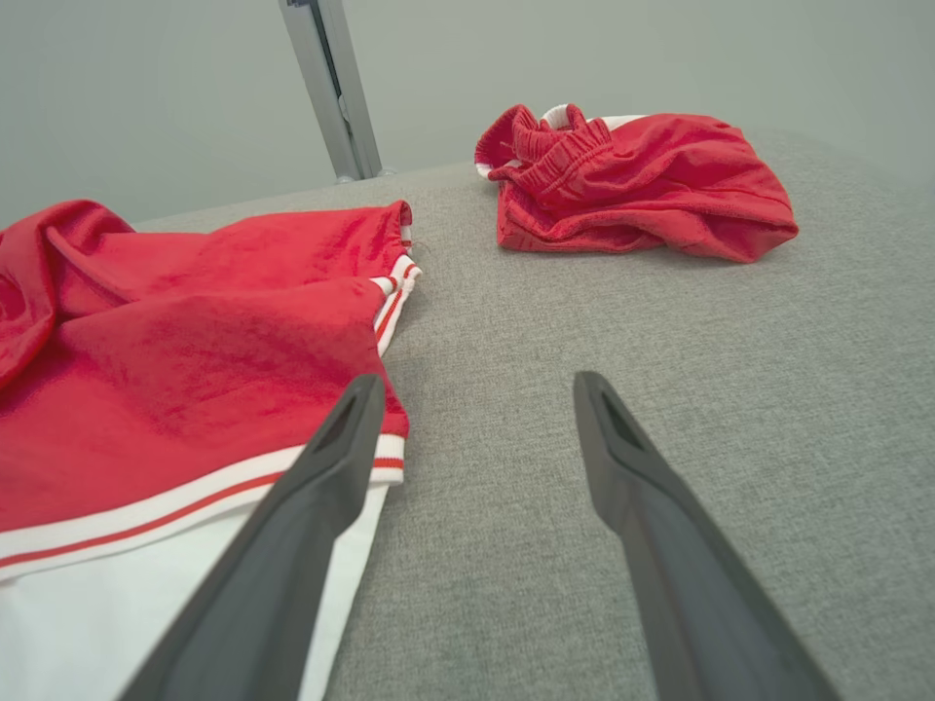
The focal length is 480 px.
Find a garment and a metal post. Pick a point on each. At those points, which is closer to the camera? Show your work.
Garment: at (130, 359), depth ≈ 19.7 cm
Metal post: at (328, 89), depth ≈ 67.6 cm
Compare the depths: 19.7 < 67.6
Closer to the camera: garment
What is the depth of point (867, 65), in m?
0.675
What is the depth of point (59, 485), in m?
0.183
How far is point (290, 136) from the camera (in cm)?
71.2
